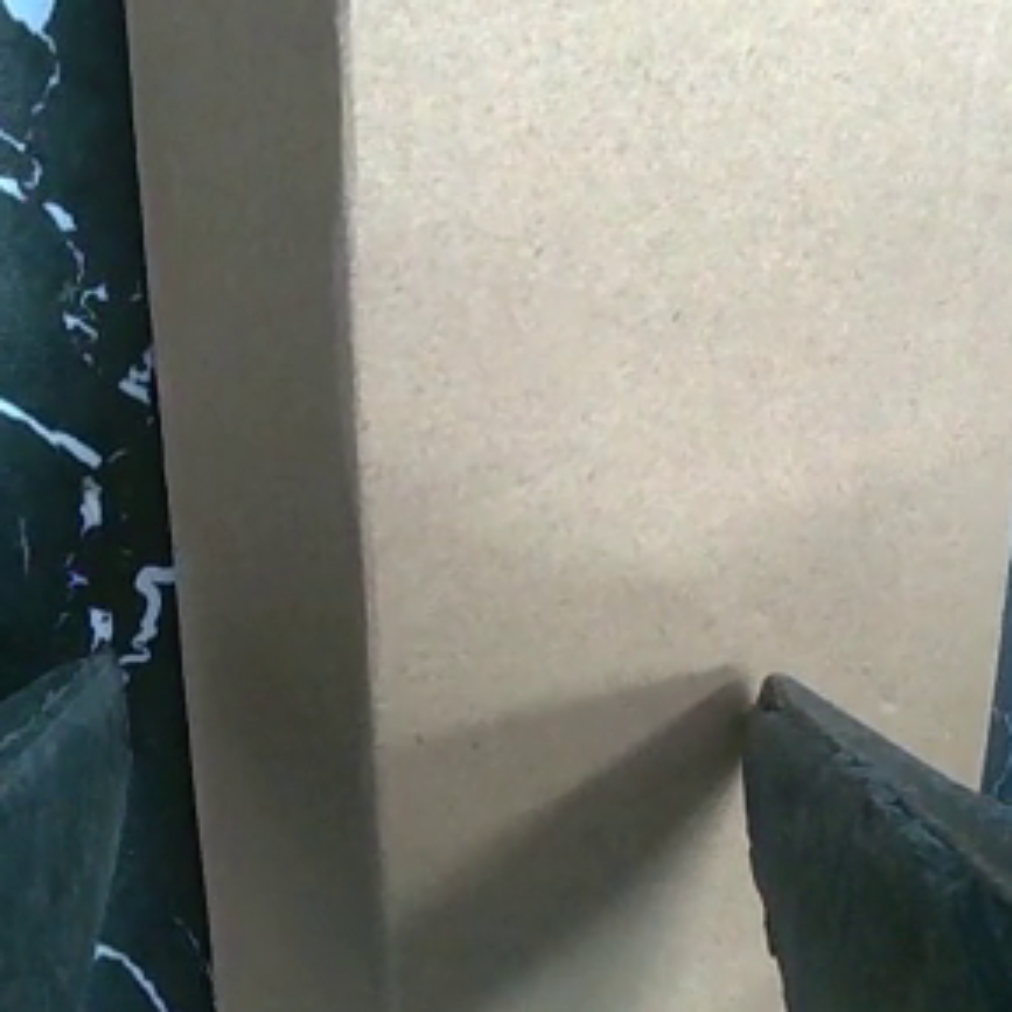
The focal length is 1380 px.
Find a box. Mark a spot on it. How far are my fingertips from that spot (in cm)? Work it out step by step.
Where the fingertips would meet: at (427, 702), depth ≈ 14.9 cm
Box: at (604, 29), depth ≈ 11.4 cm
Ahead = object depth - fingertip depth = 11.4 - 14.9 = -3.5 cm
Right of the fingertips ≈ 1.5 cm
Down from the fingertips ≈ -6.0 cm
Total distance = √(ahead² + right² + down²) = √((-3.5)² + 1.5² + (-6.0)²) = 7.1 cm
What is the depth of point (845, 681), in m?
0.16
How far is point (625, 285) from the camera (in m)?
0.12
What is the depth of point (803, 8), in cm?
12.6
